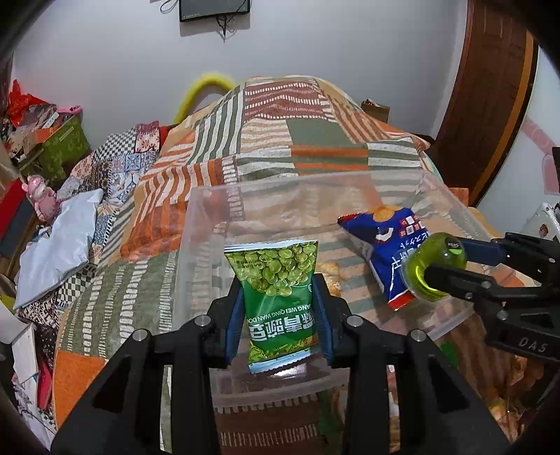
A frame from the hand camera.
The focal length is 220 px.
What's the depth to the point at column 334, row 94 (m)?
Estimated at 0.529 m.
What's the z-distance of the point at column 393, row 81 from the camera (m)?
Maybe 1.280 m.
Please report the distance between the lens and the point at column 128, row 90. Give it in m.
Depth: 0.919 m.
Roughly how far is the point at column 128, row 90 from the point at column 216, row 137 in the actual scene (m)?
approx 1.232 m
Compute the norm of the vector from the point at column 393, row 81 to the point at column 333, row 328. Give it in m.
Roughly 1.936 m in a straight line.
Out of the point at column 333, row 328 and the point at column 216, row 137, which is closer in?
The point at column 333, row 328 is nearer the lens.
